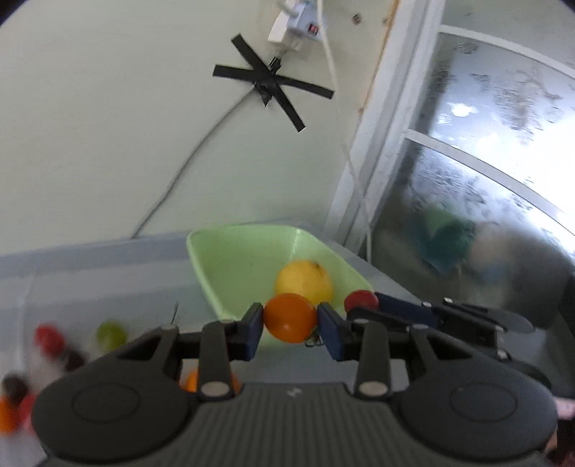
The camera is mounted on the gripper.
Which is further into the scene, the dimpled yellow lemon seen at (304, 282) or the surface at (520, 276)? The surface at (520, 276)
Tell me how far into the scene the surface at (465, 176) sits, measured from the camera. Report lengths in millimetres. 412 millimetres
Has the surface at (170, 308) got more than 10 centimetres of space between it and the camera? Yes
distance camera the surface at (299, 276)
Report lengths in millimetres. 263 millimetres
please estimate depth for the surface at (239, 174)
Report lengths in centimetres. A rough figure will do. 40 centimetres
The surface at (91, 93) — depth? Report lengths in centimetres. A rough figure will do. 20 centimetres
